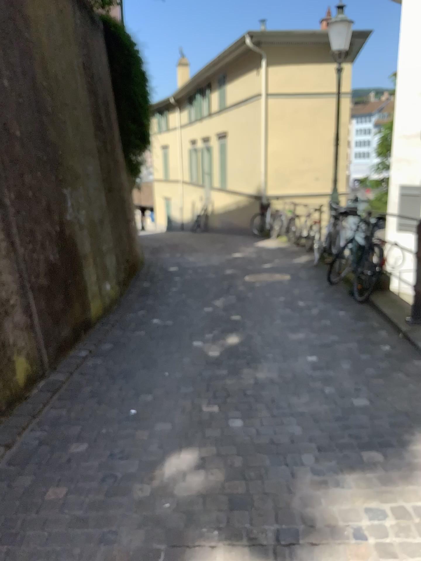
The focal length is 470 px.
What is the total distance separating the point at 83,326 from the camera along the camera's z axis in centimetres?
460

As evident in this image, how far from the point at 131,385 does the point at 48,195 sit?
5.75 ft

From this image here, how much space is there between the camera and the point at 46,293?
365cm

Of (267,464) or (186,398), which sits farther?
(186,398)

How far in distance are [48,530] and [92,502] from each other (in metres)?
0.22

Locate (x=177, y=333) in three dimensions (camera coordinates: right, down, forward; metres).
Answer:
(-0.33, 0.53, 4.61)

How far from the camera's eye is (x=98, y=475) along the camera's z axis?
2.33 metres

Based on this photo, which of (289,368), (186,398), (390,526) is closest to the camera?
(390,526)

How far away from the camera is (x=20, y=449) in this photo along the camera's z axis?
2615 mm

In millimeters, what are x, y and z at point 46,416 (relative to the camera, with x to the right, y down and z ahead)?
(-1034, 861, 2965)

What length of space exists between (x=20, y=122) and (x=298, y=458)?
9.73 feet

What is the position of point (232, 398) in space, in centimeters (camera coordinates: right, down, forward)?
(14, 78, 310)

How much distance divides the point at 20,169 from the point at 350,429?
282 cm

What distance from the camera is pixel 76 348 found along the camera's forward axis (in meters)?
4.19

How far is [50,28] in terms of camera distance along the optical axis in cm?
472

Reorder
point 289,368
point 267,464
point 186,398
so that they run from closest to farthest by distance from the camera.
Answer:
point 267,464 → point 186,398 → point 289,368

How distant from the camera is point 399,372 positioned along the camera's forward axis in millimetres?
3344

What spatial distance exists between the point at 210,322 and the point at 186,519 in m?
3.01

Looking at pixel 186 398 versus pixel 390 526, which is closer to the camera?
pixel 390 526

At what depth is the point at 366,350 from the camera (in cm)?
381

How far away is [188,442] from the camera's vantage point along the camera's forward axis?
2582 mm

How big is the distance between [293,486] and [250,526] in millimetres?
321

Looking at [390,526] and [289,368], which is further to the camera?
[289,368]
